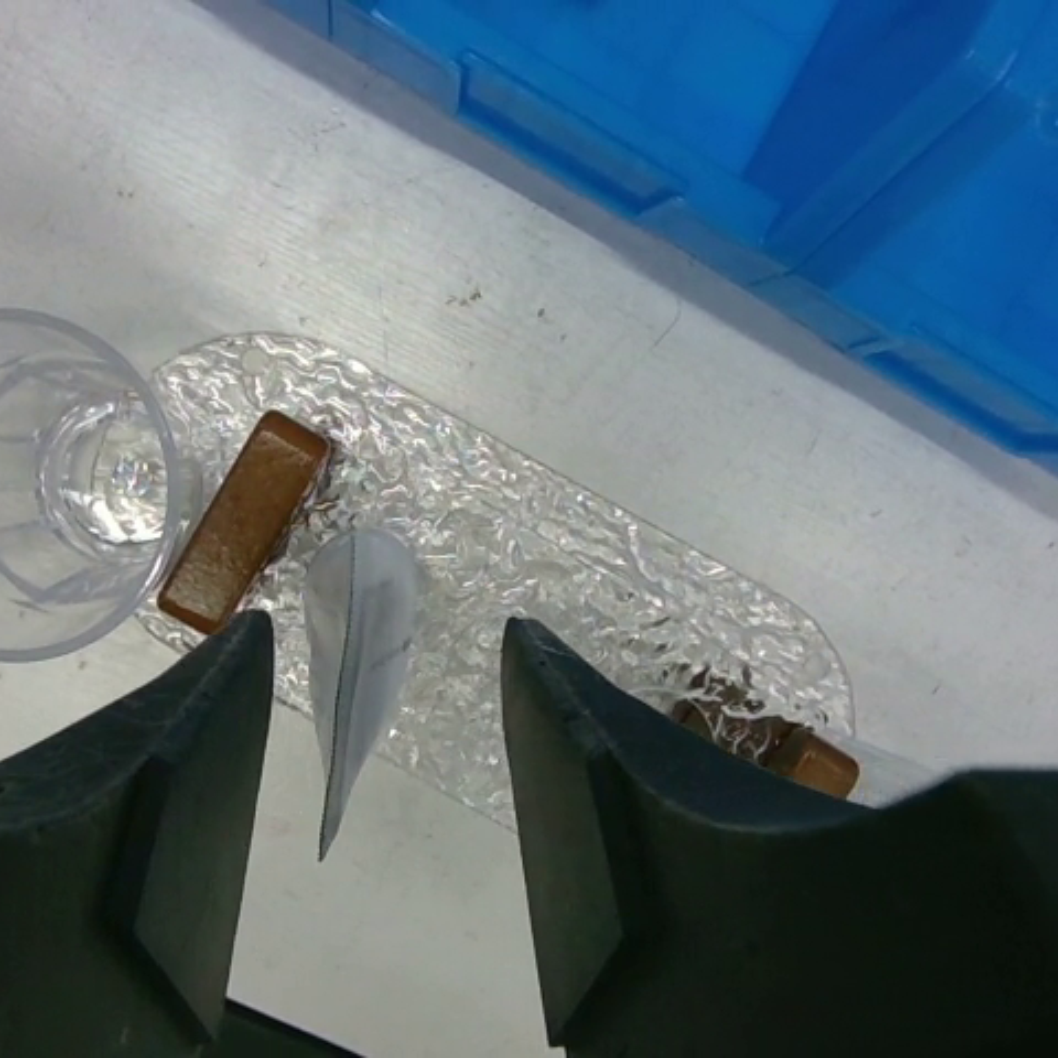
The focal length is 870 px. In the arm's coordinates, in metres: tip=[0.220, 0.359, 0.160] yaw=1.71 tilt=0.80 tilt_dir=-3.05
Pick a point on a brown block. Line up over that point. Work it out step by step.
Brown block: at (270, 479)
Where the gripper would land: (367, 546)
Offset right in the picture: about -0.026 m
Offset up in the picture: about 0.025 m
Picture right, in the arm's axes = (cos(yaw), sin(yaw)) = (cos(1.71), sin(1.71)) = (-0.139, 0.990)
Picture up, in the arm's axes = (-sin(yaw), cos(yaw)) = (-0.990, -0.139)
Move = offset right * picture right + offset up * picture up = -0.026 * (-0.139, 0.990) + 0.025 * (-0.990, -0.139) = (-0.021, -0.029) m
Goal = tip + move = (0.220, 0.359) + (-0.021, -0.029) = (0.199, 0.330) m
Length of the move = sqrt((-0.021)^2 + (-0.029)^2) = 0.036 m
Lined up already (within 0.02 m)? 0.036 >= 0.02, so no
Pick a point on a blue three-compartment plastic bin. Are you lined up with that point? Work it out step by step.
Blue three-compartment plastic bin: at (887, 166)
Where the gripper would land: (367, 546)
Offset right in the picture: about 0.127 m
Offset up in the picture: about 0.104 m
Picture right, in the arm's axes = (cos(yaw), sin(yaw)) = (cos(1.71), sin(1.71)) = (-0.139, 0.990)
Picture up, in the arm's axes = (-sin(yaw), cos(yaw)) = (-0.990, -0.139)
Move = offset right * picture right + offset up * picture up = 0.127 * (-0.139, 0.990) + 0.104 * (-0.990, -0.139) = (-0.121, 0.111) m
Goal = tip + move = (0.220, 0.359) + (-0.121, 0.111) = (0.099, 0.470) m
Length of the move = sqrt((-0.121)^2 + 0.111^2) = 0.164 m
Lined up (within 0.02 m)? 0.164 >= 0.02, so no
